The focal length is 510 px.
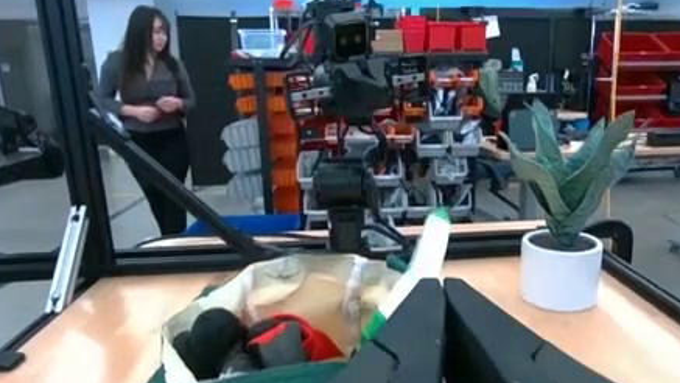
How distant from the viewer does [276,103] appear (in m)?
2.73

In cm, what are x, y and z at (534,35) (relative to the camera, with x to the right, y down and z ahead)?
(183.1, -146.7, 462.7)

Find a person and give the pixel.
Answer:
[147,100]

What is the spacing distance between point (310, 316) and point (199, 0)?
5.21 m

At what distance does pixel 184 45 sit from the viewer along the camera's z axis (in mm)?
4253

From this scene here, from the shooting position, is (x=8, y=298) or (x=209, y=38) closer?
(x=8, y=298)

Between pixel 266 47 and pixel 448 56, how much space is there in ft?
3.54

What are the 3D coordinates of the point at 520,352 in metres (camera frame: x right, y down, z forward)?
(0.025, 0.023, 0.068)

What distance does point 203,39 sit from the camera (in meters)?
4.21

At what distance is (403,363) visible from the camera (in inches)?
2.60

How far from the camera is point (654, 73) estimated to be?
437.6 cm

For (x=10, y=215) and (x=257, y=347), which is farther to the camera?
(x=10, y=215)

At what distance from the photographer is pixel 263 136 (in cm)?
275.4

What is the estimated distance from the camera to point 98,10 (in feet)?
16.50

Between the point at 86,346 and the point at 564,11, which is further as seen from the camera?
the point at 564,11

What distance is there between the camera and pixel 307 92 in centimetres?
60.2

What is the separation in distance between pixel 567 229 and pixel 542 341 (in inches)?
21.82

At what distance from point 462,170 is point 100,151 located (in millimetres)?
1855
